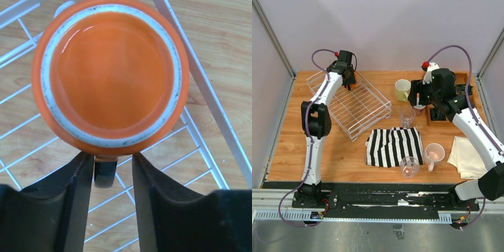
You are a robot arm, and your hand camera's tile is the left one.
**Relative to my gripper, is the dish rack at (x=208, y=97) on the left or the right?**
Right

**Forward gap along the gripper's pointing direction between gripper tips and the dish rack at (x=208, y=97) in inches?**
Approx. 4.0 in

